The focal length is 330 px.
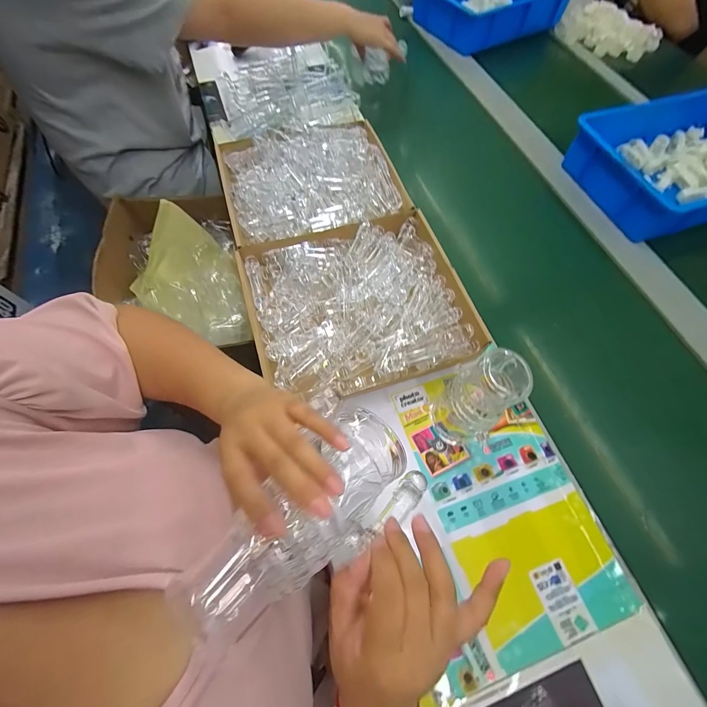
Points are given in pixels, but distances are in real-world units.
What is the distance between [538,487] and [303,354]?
356 mm

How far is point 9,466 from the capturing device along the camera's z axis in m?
0.194

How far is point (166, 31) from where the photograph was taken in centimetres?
57.6

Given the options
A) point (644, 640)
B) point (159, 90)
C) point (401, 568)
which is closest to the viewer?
point (401, 568)

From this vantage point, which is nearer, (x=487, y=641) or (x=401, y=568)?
(x=401, y=568)

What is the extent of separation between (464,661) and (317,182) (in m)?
0.687

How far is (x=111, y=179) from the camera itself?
0.798 m

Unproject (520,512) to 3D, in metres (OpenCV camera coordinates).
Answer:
(0.212, 0.202, 0.421)

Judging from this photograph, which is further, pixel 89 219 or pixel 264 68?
pixel 89 219

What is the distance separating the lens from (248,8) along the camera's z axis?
57.3 cm

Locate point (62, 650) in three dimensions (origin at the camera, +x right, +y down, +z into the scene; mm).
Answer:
(-148, 151, 169)

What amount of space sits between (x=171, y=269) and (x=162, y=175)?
0.804 ft

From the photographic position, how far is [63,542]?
19.1 centimetres

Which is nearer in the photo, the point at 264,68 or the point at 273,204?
the point at 273,204

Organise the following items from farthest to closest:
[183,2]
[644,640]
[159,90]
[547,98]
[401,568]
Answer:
1. [547,98]
2. [159,90]
3. [183,2]
4. [644,640]
5. [401,568]

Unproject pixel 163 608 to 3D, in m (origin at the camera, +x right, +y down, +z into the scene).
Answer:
(-0.119, 0.159, 0.208)

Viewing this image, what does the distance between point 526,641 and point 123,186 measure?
44.07 inches

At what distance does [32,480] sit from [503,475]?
18.38 inches

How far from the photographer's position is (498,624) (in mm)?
376

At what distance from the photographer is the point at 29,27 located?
0.591 m

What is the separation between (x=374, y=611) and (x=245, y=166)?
699mm

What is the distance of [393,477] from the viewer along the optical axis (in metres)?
0.287

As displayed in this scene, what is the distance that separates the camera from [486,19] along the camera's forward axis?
2.938 feet
